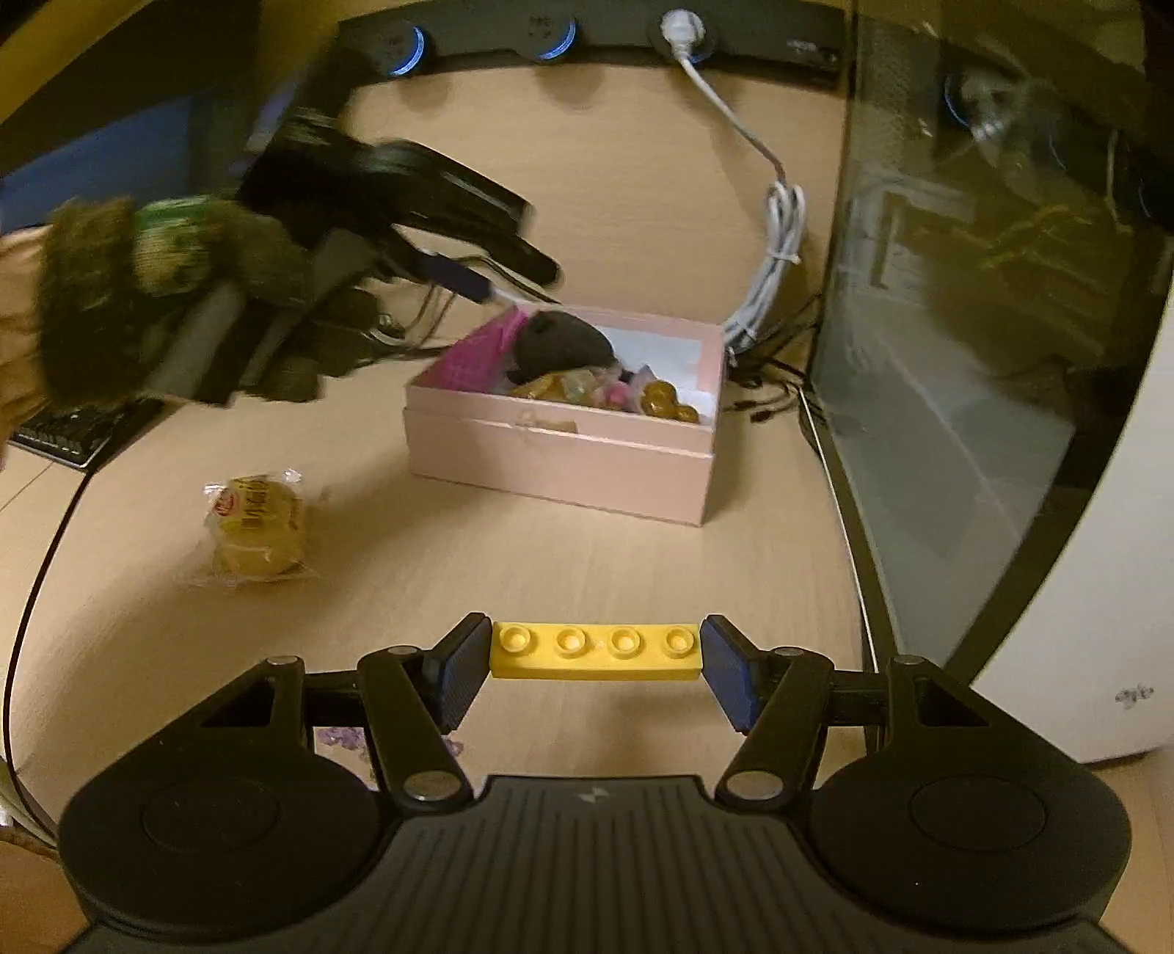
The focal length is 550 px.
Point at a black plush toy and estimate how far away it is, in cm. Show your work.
Location: (556, 339)
Edges: (512, 351), (602, 333)
Span in the image = sqrt((602 - 512)^2 + (351 - 333)^2) = 92 px
True span ≈ 7.1 cm
Distance = focal length * true span / span in the image = 550 * 7.1 / 92 = 42.4 cm
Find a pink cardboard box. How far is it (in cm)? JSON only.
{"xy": [621, 461], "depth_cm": 30.5}
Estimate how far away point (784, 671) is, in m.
0.095
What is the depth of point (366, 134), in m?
0.430
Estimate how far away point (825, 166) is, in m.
0.382
